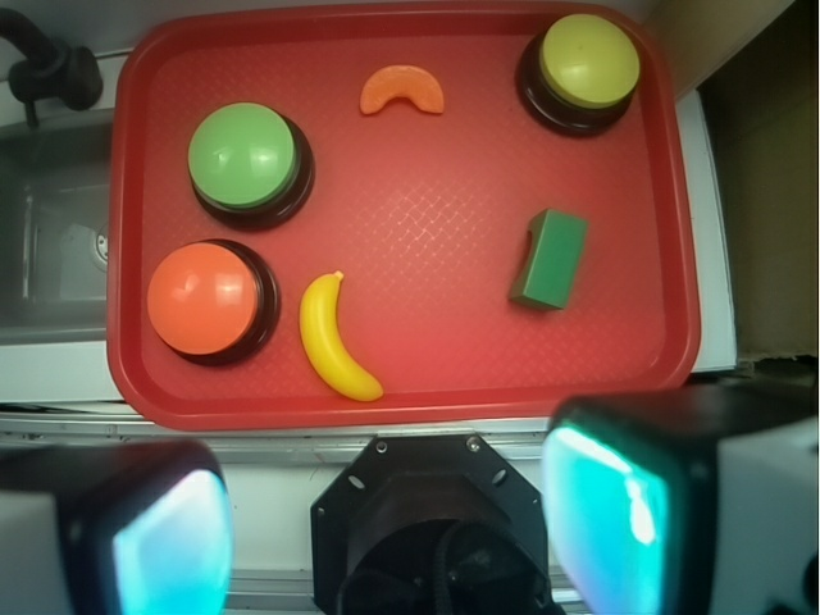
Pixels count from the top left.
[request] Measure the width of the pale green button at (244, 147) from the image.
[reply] Roughly 0.068 meters
